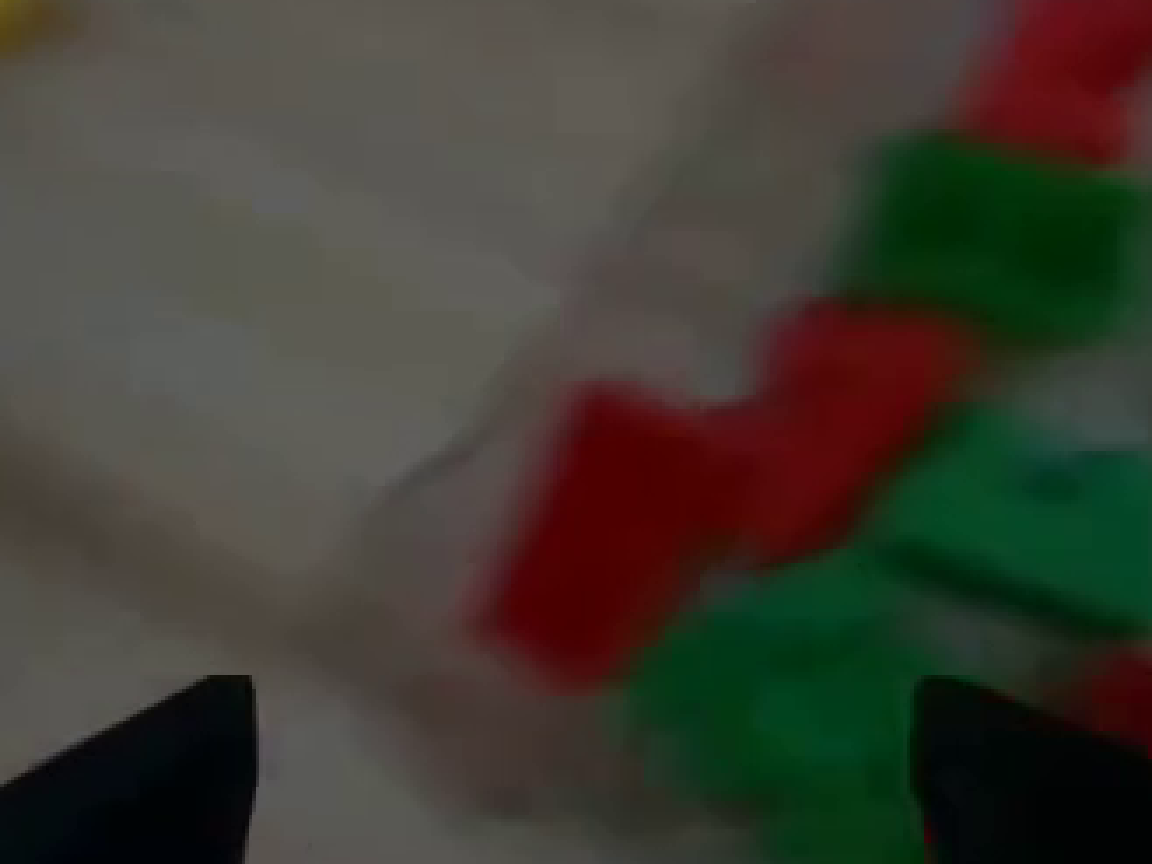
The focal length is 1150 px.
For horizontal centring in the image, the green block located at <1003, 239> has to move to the left.
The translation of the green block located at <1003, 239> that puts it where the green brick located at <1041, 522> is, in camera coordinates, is 0.3 cm to the right, 6.4 cm down and 1.1 cm back.
